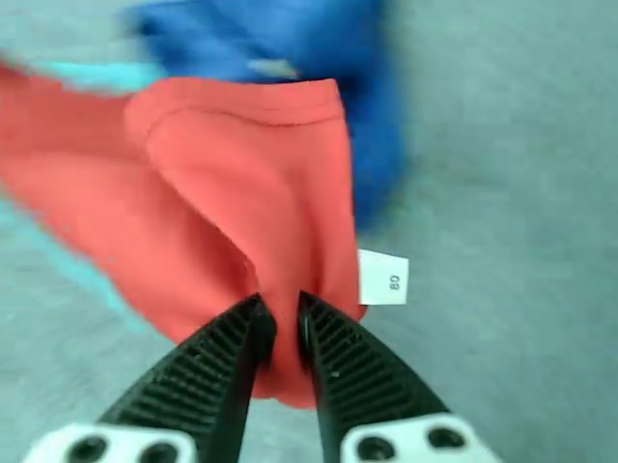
| camera depth of pixel (481,319) | 0.266 m |
| greater camera distance (pixel (580,431), pixel (106,424)) | Pixel (580,431) |
| the small white tag @ (383,279) distance to camera | 0.269 m |
| pixel (21,19) camera range | 0.283 m |
| pixel (615,175) camera depth | 0.253 m |
